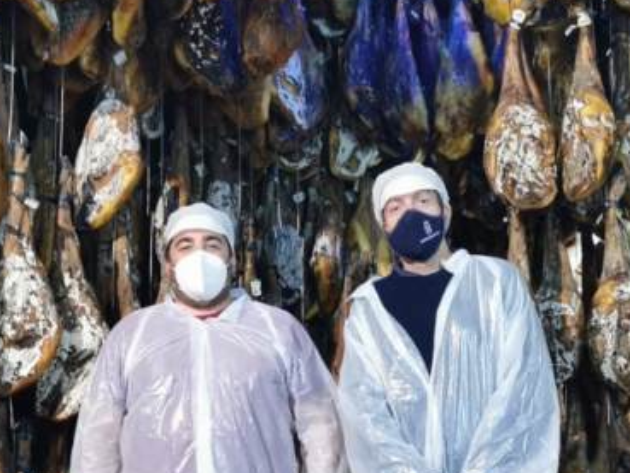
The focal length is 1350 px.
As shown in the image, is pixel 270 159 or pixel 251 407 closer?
pixel 251 407

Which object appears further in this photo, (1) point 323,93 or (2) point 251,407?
(1) point 323,93

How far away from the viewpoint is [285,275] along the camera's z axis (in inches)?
197

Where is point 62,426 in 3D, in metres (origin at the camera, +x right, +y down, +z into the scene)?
(-0.82, 0.61, 4.36)

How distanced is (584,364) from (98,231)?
67.9 inches

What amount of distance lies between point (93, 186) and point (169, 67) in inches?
25.2

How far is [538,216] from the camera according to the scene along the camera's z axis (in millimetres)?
4726

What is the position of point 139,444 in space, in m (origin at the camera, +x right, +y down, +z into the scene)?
(-0.49, 0.58, 3.75)

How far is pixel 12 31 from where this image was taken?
434 centimetres

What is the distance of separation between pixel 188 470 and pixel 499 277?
1.01 meters

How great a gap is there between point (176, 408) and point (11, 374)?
58 centimetres

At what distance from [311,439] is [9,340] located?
948 mm

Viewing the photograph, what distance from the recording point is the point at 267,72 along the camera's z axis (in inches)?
183

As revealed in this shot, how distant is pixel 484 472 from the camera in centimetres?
349

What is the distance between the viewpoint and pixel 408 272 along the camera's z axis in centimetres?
381

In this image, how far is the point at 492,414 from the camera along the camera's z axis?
3.56 metres

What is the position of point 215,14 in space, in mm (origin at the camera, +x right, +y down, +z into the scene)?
(-333, -746, 4600)

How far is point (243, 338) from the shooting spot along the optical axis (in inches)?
149

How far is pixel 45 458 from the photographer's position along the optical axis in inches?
172

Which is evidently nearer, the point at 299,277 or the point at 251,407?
the point at 251,407

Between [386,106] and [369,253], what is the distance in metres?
0.54
